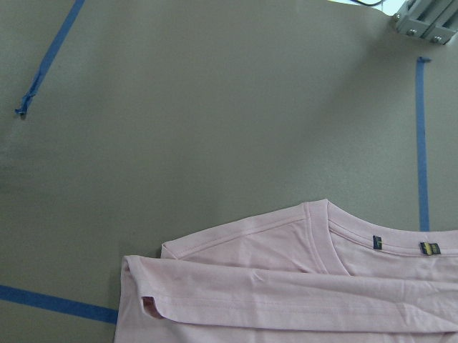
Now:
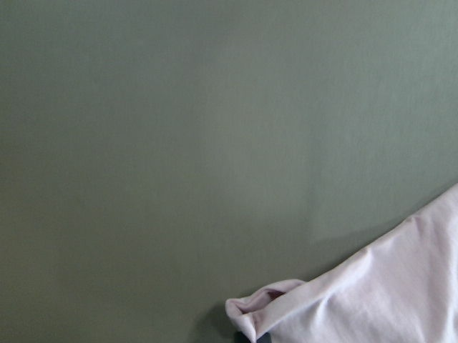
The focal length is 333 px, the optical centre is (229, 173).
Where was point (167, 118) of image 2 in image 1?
out of view
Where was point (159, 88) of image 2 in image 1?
out of view
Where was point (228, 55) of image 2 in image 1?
out of view
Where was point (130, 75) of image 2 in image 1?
out of view
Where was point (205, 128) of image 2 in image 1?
out of view
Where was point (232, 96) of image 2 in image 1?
out of view
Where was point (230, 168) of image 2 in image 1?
out of view
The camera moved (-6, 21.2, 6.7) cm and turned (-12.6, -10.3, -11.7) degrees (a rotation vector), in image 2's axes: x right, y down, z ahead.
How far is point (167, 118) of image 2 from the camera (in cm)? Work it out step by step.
Same point in image 1: out of view, so can't triangulate
Estimated depth ≈ 19.6 cm
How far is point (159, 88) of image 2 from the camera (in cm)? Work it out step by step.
Same point in image 1: out of view, so can't triangulate
Estimated depth ≈ 19.9 cm
